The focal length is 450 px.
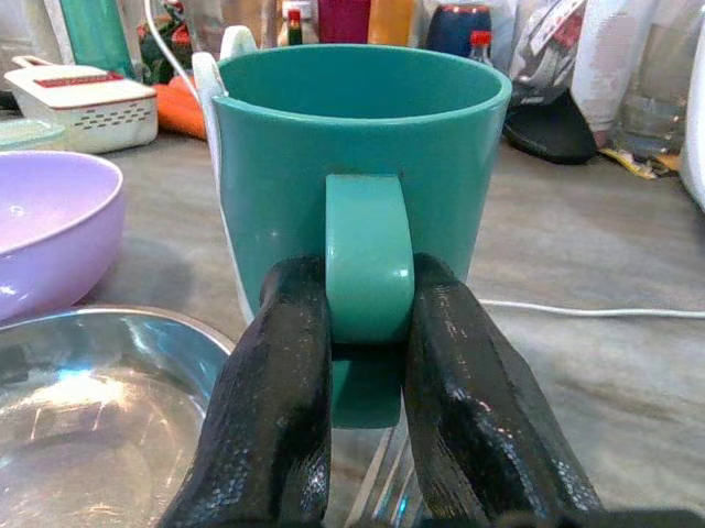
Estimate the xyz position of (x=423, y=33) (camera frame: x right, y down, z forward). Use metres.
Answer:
(0.088, -0.272, 0.539)

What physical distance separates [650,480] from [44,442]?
226 millimetres

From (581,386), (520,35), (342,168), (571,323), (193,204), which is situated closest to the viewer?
(342,168)

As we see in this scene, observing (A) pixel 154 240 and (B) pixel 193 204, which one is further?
(B) pixel 193 204

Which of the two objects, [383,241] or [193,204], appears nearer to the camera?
[383,241]

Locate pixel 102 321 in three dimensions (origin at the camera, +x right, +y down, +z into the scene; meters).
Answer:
(-0.105, 0.028, 0.189)

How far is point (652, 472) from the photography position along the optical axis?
0.538ft

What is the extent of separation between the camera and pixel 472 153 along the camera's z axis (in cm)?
10.2

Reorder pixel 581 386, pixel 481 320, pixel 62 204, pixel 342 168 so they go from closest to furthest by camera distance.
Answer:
pixel 481 320 → pixel 342 168 → pixel 581 386 → pixel 62 204

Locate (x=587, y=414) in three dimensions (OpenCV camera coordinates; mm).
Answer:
(100, 66, 187)

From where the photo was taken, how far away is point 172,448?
15.7 cm

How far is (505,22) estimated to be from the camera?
0.50 metres

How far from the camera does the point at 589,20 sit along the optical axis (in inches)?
17.10

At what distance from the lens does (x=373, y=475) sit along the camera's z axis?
0.16 metres

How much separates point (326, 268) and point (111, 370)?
151mm

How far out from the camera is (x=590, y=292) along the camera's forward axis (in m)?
0.26

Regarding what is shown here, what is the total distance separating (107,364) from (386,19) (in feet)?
1.60

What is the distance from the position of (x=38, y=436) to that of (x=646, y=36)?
0.57 m

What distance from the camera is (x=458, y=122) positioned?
3.68 inches

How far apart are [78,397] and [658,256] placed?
1.129ft

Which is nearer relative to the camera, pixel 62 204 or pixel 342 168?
pixel 342 168

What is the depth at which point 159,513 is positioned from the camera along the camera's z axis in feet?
0.46

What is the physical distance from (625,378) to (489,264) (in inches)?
4.23
